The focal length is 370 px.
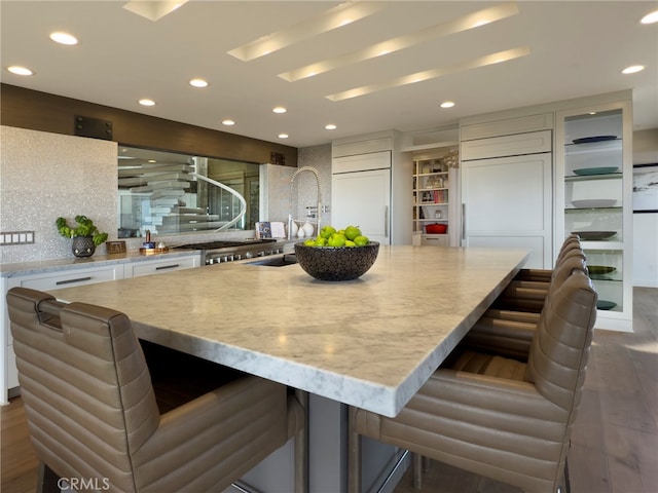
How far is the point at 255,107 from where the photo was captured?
373cm

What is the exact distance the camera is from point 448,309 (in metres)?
1.05

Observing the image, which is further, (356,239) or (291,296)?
(356,239)

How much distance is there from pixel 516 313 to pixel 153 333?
1425 millimetres

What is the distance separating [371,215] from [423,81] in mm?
2231

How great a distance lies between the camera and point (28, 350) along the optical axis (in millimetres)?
913

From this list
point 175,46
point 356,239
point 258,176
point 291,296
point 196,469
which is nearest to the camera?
point 196,469

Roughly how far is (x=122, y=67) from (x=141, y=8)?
2.70 feet

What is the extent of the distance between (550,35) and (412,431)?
8.25 ft

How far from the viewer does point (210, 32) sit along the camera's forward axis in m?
2.22

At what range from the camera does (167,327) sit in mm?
910

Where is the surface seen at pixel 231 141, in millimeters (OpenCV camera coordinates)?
(-1267, -1374, 4887)

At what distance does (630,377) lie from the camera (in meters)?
2.67

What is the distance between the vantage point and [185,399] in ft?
3.38

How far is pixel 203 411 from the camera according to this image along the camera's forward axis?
840 mm

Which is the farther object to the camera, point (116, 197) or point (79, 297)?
point (116, 197)

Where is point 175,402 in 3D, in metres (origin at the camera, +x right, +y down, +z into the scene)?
(-0.42, 0.42, 1.02)

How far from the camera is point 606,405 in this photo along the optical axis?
2285 mm

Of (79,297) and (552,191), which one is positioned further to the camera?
(552,191)

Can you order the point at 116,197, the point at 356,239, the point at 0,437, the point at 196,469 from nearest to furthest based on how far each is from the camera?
the point at 196,469 → the point at 356,239 → the point at 0,437 → the point at 116,197

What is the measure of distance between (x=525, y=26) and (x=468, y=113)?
1862 mm

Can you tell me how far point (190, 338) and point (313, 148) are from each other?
17.1 ft

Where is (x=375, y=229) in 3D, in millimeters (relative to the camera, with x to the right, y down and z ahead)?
(634, -230, 5078)
